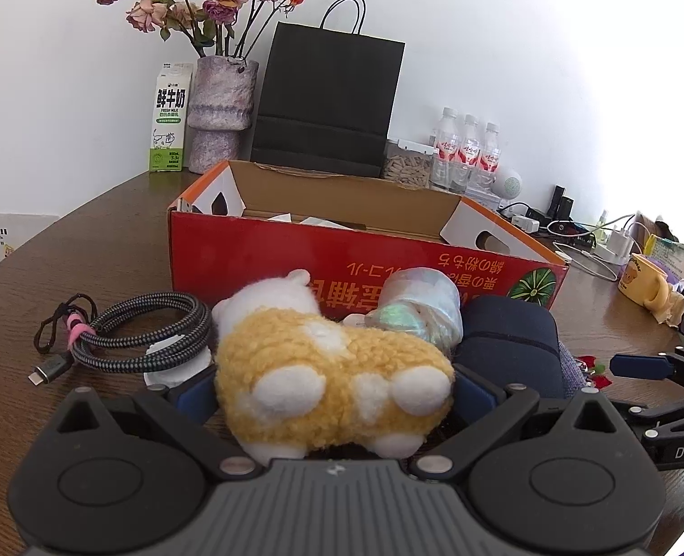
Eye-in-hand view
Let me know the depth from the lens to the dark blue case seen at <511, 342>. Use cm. Roughly 17.8 cm
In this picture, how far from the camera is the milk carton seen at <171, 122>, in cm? Roughly 56.0 cm
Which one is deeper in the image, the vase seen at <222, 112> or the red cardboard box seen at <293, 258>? The vase
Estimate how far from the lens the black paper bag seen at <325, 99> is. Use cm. Roughly 57.3 cm
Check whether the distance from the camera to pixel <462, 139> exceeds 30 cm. Yes
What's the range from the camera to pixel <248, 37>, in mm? Roughly 561 mm
